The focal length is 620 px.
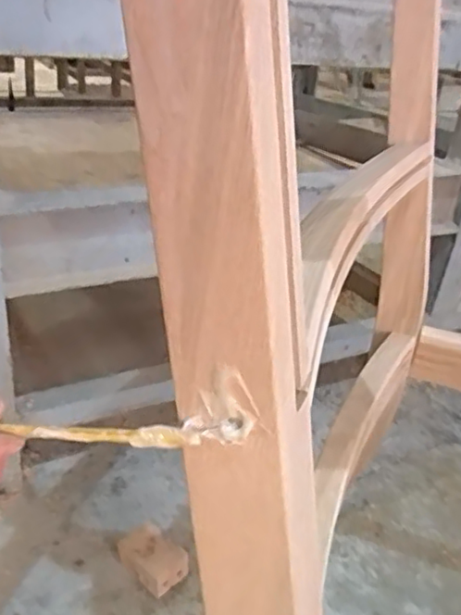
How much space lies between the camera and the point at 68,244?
2.837 ft

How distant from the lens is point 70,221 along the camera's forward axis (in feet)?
2.800

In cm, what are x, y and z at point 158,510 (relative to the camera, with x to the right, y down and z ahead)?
(-11.4, 32.2, 95.3)

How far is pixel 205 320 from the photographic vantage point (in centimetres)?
19.8

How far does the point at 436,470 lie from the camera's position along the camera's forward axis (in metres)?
1.121

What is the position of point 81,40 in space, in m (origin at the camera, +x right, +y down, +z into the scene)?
(-0.170, -0.301, 0.729)

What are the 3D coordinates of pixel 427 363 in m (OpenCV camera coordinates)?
(0.216, 0.064, 0.693)

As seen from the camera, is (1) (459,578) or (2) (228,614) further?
(1) (459,578)

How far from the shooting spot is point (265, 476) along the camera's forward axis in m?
0.214

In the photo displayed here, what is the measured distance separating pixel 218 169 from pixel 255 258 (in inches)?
1.08

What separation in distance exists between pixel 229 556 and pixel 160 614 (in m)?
0.645

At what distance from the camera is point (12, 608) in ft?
2.540

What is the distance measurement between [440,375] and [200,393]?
0.540m

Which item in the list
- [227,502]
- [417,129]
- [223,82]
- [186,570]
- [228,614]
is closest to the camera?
[223,82]

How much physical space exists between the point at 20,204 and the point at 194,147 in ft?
2.235

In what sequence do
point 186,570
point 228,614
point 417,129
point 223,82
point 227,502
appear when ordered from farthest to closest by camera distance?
point 186,570 > point 417,129 > point 228,614 > point 227,502 > point 223,82

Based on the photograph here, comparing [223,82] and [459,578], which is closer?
[223,82]

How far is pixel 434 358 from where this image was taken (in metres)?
0.687

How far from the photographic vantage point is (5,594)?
2.599ft

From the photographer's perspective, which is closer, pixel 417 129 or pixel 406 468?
pixel 417 129

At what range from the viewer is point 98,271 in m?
0.904

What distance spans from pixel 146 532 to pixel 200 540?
2.198 feet

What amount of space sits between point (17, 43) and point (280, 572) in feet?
2.158
